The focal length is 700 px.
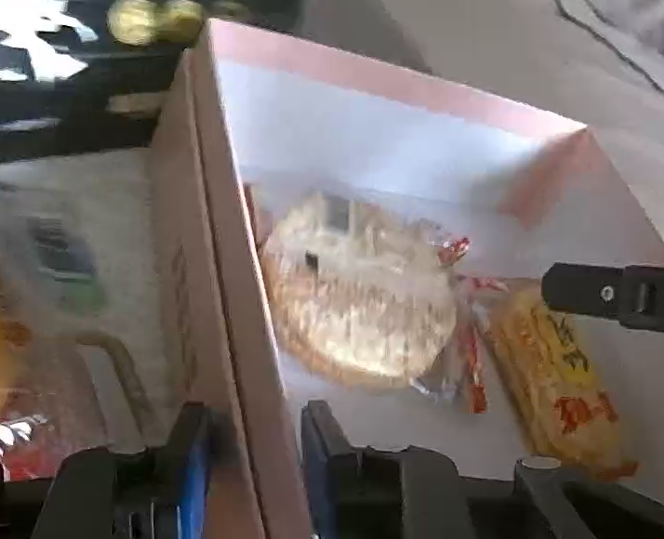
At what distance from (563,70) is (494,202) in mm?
586

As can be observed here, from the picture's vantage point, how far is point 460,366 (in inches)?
9.90

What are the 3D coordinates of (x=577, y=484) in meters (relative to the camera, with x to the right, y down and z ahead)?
(0.034, 0.030, 0.089)

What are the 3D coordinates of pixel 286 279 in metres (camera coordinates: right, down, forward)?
(-0.015, 0.003, 0.225)

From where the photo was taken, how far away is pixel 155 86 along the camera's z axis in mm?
247

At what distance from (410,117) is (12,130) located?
0.157 meters

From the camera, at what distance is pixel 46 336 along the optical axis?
0.562 ft

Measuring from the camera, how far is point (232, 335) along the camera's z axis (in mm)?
162

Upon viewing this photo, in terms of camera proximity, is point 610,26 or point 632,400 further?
point 610,26

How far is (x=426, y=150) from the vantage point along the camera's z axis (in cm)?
29.6

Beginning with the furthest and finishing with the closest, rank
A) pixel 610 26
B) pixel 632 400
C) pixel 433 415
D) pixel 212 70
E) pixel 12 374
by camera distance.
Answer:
pixel 610 26 > pixel 632 400 > pixel 433 415 > pixel 212 70 > pixel 12 374

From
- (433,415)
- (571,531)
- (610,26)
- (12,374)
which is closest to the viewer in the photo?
(571,531)

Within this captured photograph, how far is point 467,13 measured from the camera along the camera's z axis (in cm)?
86.8

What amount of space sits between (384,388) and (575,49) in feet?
2.820

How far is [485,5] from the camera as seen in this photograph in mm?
919

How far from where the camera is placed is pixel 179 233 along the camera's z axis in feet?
0.693

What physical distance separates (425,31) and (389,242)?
59.4 centimetres

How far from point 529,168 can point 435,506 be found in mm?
263

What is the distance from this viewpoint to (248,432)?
14.5cm

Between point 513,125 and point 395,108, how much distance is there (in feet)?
0.195

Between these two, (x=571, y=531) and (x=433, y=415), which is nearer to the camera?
(x=571, y=531)

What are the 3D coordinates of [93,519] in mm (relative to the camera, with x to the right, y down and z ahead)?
(-28, 31, 77)
